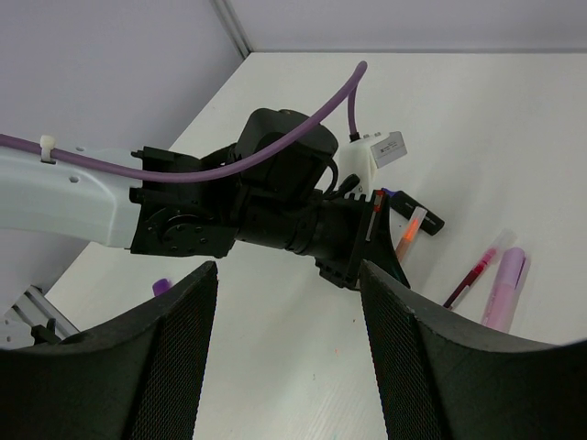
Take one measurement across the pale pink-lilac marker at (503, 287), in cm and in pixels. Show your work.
Physical span ≈ 3.0 cm
Edges: (493, 284), (520, 292)
Span in the image = sqrt((520 - 493)^2 + (292 - 284)^2) = 28 px
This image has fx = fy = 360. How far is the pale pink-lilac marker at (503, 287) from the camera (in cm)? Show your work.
Distance = focal length * physical span / span in the image = 360 * 3.0 / 28 = 38.6 cm
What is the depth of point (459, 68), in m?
0.589
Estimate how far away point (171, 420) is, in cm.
9.3
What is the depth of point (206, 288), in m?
0.129
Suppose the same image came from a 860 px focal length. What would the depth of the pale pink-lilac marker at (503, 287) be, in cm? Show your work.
Distance = focal length * physical span / span in the image = 860 * 3.0 / 28 = 92.1 cm
